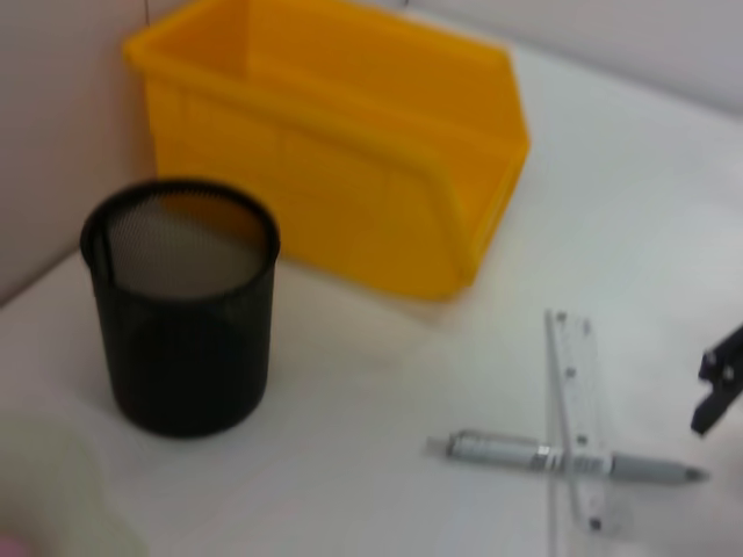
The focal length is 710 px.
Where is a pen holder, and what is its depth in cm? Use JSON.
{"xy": [186, 308], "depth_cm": 28.5}
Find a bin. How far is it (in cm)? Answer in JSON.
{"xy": [337, 151], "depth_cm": 37.7}
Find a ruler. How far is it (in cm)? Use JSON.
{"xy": [575, 395], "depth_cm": 40.4}
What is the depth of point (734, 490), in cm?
37.9
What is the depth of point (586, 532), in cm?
35.0
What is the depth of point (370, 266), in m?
0.431
